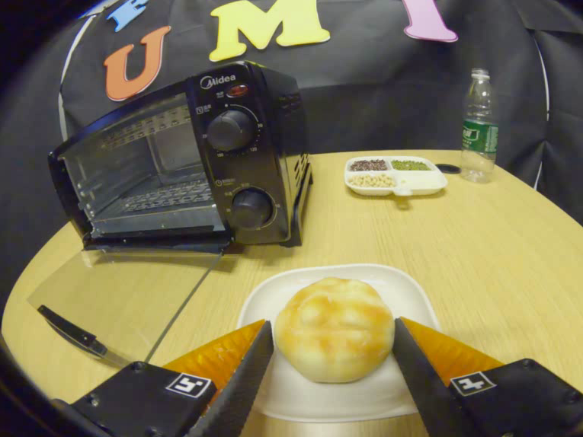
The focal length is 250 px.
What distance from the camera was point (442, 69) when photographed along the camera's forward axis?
1.478 feet

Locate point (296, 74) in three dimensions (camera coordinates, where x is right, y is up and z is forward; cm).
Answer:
(-0.6, 43.4, 53.5)

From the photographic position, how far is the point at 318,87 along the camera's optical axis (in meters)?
0.545

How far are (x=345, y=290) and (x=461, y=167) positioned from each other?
0.348 m

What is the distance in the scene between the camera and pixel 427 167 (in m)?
0.345

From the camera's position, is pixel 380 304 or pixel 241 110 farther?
pixel 241 110

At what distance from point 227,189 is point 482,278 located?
248 millimetres

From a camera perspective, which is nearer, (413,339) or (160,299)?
(413,339)

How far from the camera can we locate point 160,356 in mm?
151

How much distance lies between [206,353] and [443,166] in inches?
18.24

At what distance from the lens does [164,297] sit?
0.723 feet

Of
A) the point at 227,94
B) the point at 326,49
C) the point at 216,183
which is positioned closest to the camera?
the point at 227,94

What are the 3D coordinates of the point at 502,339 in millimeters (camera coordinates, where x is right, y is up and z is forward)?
(146, -98, 100)

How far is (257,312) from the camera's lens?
0.178m

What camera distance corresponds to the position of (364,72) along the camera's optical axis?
504 millimetres

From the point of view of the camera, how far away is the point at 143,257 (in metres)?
0.294

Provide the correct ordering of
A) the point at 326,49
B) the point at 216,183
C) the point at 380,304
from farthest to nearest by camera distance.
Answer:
1. the point at 326,49
2. the point at 216,183
3. the point at 380,304

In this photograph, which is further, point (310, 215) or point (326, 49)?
point (326, 49)

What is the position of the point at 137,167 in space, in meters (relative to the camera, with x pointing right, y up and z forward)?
(-0.289, 0.109, 0.370)

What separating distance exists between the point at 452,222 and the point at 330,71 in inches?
21.09

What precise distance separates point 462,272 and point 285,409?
0.618ft

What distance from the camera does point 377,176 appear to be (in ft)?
1.120
